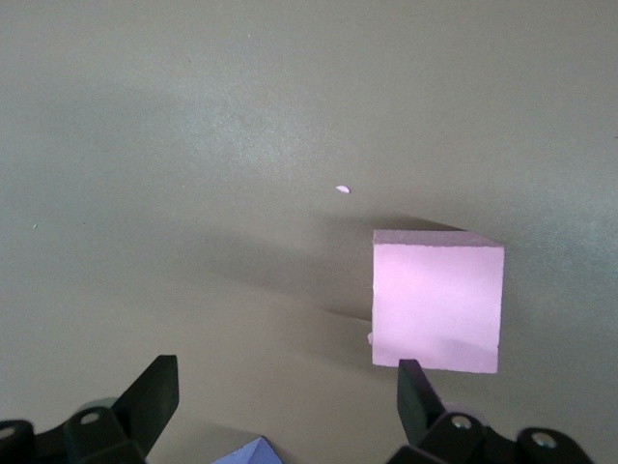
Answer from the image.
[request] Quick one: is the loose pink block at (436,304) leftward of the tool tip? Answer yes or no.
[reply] No.
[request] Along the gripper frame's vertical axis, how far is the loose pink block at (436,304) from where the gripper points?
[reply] 2.8 cm up.
